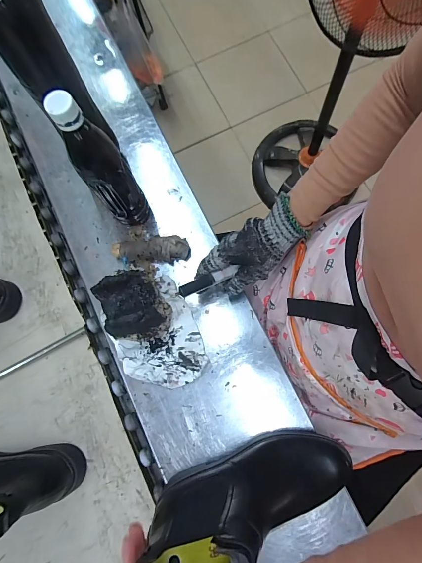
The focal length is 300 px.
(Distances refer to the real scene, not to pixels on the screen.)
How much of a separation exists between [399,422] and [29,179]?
0.718m

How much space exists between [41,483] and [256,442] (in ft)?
0.938

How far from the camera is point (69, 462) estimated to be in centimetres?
42.4

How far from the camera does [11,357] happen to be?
520 millimetres

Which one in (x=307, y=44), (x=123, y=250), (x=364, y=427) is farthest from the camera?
(x=307, y=44)

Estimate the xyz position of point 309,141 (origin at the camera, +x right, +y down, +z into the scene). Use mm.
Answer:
(411, -565, 1256)

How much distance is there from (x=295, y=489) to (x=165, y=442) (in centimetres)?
19.3

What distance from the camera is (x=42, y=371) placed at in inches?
19.96

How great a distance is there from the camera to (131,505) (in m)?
0.433

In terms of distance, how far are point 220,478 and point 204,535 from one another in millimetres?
83

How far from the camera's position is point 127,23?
1.105 m

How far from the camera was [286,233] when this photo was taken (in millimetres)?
392

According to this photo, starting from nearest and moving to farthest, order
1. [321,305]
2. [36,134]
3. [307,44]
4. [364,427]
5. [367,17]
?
[321,305] < [364,427] < [36,134] < [367,17] < [307,44]

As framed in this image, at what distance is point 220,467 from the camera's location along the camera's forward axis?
0.377 m

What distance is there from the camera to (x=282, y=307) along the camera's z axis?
0.459 m

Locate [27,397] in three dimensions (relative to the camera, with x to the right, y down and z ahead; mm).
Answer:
(-299, 192, 496)

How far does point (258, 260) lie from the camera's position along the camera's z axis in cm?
40.1

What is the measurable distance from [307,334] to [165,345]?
0.212m

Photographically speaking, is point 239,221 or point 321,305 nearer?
point 321,305

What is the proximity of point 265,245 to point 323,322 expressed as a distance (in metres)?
0.129

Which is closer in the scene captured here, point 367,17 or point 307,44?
point 367,17

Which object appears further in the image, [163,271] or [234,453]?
[163,271]

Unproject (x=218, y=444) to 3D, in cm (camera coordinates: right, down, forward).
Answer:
(1.3, 24.1, 41.9)
